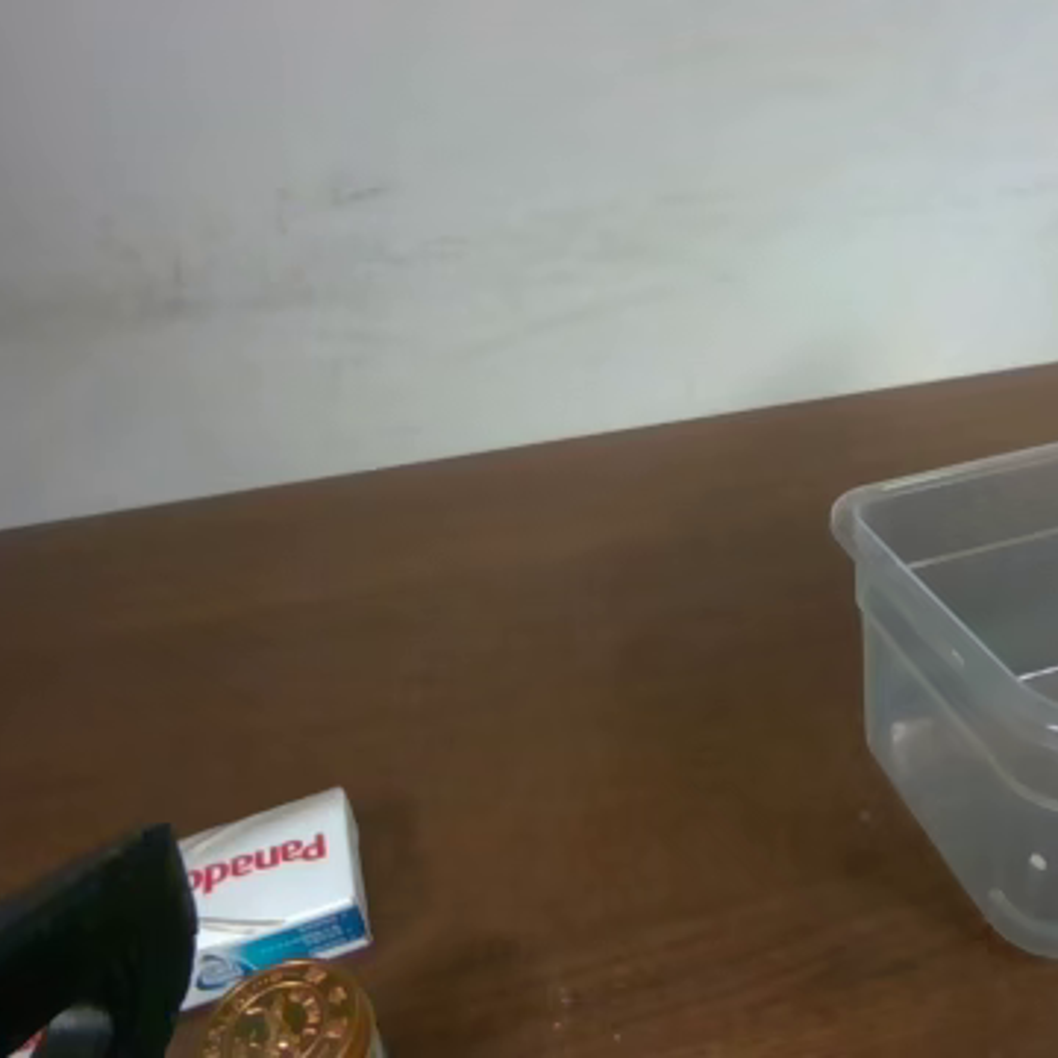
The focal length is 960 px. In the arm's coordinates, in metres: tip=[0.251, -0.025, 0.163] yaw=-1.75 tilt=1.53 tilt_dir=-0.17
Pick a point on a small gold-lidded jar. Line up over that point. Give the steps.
Small gold-lidded jar: pixel (295, 1012)
Spot straight below the gripper: below the picture
Offset right in the picture ≈ -0.095 m
Offset up in the picture ≈ 0.072 m
Picture right, in the arm's axes = (cos(yaw), sin(yaw)) = (cos(-1.75), sin(-1.75)) = (-0.178, -0.984)
Picture up, in the arm's axes = (-sin(yaw), cos(yaw)) = (0.984, -0.178)
Move = offset right * picture right + offset up * picture up = -0.095 * (-0.178, -0.984) + 0.072 * (0.984, -0.178) = (0.088, 0.081) m
Goal = tip + move = (0.251, -0.025) + (0.088, 0.081) = (0.339, 0.056) m
Distance to move = sqrt(0.088^2 + 0.081^2) = 0.120 m
Lined up already (within 0.02 m)? 0.120 >= 0.02, so no
